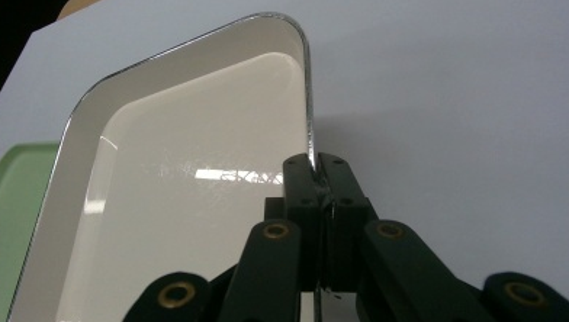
<question>How far is pixel <546, 216> from me, looking through this camera? Give it in m.</question>
<answer>0.134 metres.</answer>
<question>How far is pixel <337, 125> from me, looking through this camera? Give it in m.</question>
<answer>0.195 metres.</answer>
<question>How far is pixel <514, 55> from me, looking through this camera? Give it in m.</question>
<answer>0.161 metres.</answer>
<question>How far is pixel <9, 182> from me, looking through this camera? Give it in m.</question>
<answer>0.372 metres.</answer>
<question>How far is pixel <462, 36> from me, looking through this camera? Give it in m.</question>
<answer>0.177 metres.</answer>
<question>How far is pixel <45, 87> from me, looking through this camera? Give it in m.</question>
<answer>0.428 metres.</answer>
<question>How far does the camera sit from pixel <471, 13>? Give it in m.</question>
<answer>0.180 metres.</answer>
